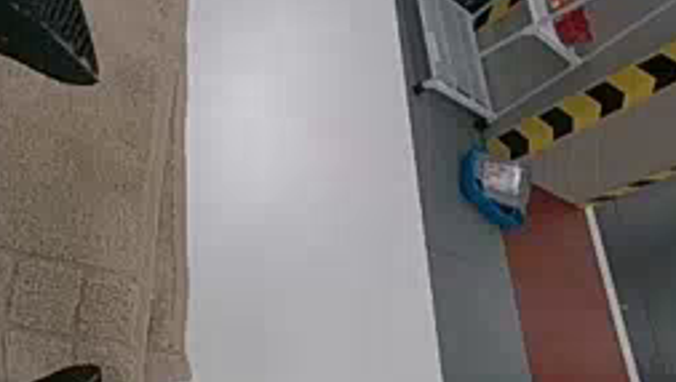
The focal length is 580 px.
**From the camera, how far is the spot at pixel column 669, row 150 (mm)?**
2406 millimeters

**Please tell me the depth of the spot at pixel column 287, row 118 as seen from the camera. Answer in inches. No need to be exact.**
16 inches

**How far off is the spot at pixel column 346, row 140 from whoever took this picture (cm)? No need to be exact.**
44 centimeters

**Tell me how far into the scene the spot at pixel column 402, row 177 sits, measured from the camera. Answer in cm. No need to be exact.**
47 centimeters

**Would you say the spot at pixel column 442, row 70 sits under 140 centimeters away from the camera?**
No

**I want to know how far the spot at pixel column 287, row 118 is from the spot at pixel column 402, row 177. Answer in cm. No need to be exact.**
11 centimeters

